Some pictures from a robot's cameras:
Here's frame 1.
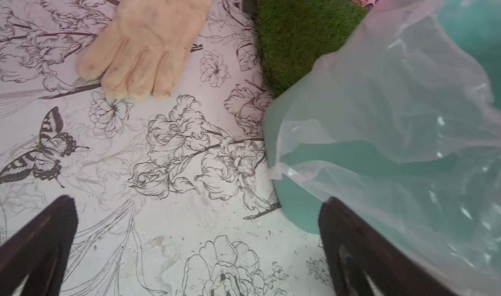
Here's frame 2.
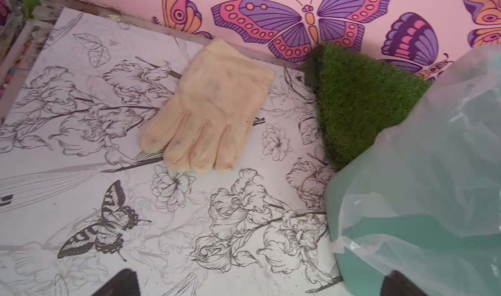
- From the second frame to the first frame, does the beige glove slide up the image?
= yes
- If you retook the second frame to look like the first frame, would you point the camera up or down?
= down
